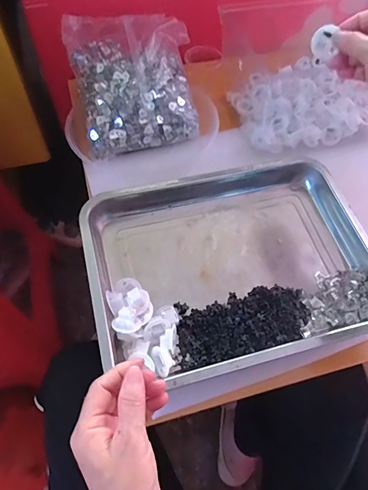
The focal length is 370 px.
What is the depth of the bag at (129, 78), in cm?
61.0
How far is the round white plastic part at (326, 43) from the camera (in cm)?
43.1
